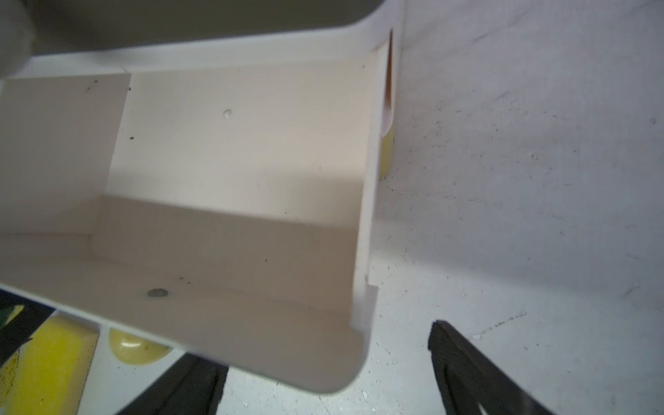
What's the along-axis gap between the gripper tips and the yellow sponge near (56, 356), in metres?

About 0.077 m

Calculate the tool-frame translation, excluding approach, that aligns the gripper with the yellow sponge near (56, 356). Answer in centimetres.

Left by 27.0 cm, then down by 14.3 cm

